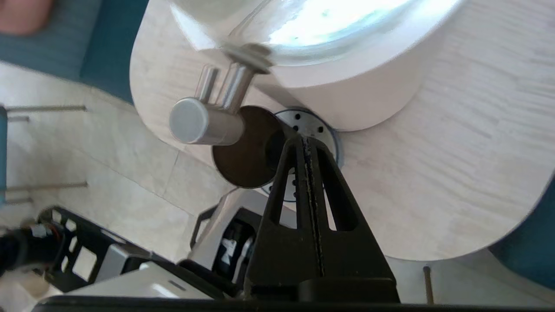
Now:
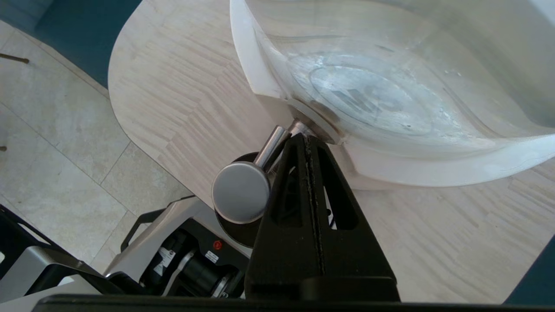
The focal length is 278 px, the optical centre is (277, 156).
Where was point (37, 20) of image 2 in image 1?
[79, 68]
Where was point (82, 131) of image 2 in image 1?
[138, 155]
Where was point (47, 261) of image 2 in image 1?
[126, 254]
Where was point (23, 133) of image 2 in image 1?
[95, 168]
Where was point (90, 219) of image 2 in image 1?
[163, 228]
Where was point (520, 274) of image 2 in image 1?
[548, 174]
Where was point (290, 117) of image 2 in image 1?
[225, 60]
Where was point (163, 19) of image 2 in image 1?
[161, 31]
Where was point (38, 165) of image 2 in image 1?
[113, 192]
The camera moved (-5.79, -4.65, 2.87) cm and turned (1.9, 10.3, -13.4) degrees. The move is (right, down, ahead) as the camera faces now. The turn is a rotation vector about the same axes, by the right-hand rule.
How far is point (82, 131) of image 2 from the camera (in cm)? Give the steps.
Same point in image 1: (138, 155)
Lens distortion: small
Corrected for the turn = (138, 155) rotated by (-1.9, -10.3, 13.4) degrees = (73, 122)
Shift in x = 73 - 82 = -9 px, too small to triangulate
Depth ≈ 137.0 cm
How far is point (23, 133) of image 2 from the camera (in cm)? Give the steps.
Same point in image 1: (95, 168)
Lens distortion: small
Corrected for the turn = (95, 168) rotated by (-1.9, -10.3, 13.4) degrees = (15, 124)
Shift in y = 124 - 133 = -9 px, too small to triangulate
Depth ≈ 144.0 cm
